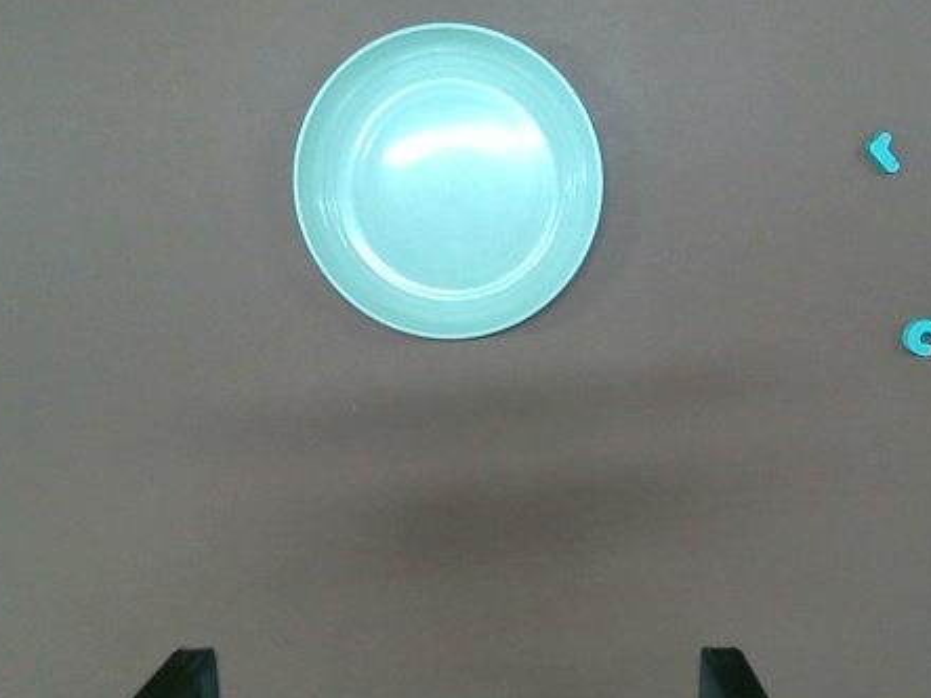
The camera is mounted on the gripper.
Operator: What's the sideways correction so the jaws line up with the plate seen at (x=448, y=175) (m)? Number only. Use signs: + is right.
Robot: -0.033
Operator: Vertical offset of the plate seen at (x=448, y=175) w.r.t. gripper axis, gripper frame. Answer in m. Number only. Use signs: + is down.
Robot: -0.149
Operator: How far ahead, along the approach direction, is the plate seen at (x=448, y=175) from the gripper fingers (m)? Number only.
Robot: 0.387
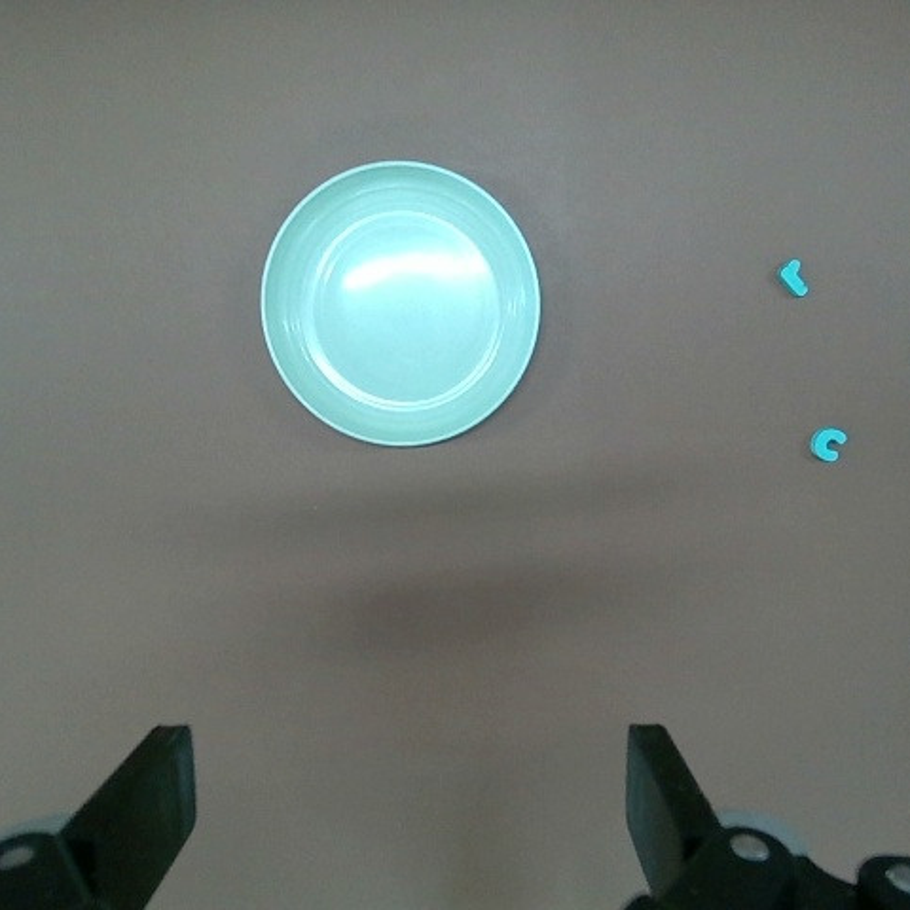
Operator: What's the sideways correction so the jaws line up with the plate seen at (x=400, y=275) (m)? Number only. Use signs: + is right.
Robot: -0.033
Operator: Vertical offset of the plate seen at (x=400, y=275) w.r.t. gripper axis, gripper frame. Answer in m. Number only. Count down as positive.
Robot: -0.165
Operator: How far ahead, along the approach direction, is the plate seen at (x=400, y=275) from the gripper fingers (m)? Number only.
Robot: 0.385
